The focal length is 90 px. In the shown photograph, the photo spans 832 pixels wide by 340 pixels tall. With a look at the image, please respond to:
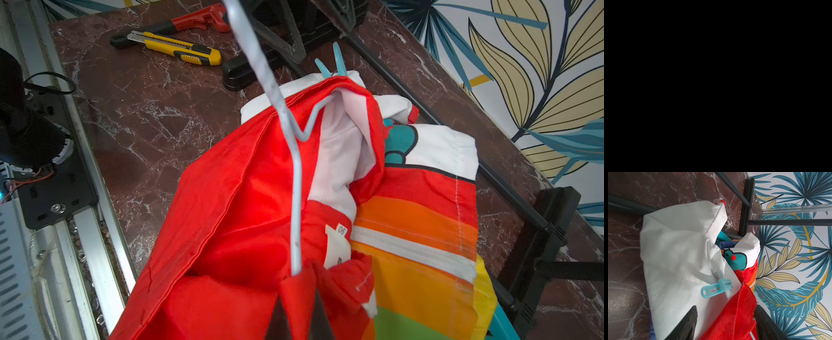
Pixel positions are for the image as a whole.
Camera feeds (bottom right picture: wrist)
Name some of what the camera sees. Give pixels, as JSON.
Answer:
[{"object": "teal clothespin", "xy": [716, 289]}]

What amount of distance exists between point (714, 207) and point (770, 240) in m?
0.742

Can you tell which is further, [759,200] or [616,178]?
[759,200]

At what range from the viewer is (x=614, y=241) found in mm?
163

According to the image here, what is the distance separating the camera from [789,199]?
2.022 feet

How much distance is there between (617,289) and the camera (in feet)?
0.575

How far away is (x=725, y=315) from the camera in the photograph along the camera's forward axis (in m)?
0.125

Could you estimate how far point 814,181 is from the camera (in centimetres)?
45.2

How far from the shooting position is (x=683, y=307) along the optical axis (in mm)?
132

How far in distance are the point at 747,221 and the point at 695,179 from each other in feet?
0.958

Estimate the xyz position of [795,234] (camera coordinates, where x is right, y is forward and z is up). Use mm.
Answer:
(573, 672, 151)

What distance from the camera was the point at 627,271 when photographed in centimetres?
18.1

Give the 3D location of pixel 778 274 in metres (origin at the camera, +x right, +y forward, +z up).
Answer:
(0.459, 0.712, -0.135)

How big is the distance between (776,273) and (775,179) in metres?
0.584

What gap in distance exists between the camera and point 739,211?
0.459 m

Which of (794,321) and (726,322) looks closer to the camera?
(726,322)

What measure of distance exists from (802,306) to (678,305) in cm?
82.3

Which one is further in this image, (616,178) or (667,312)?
(616,178)
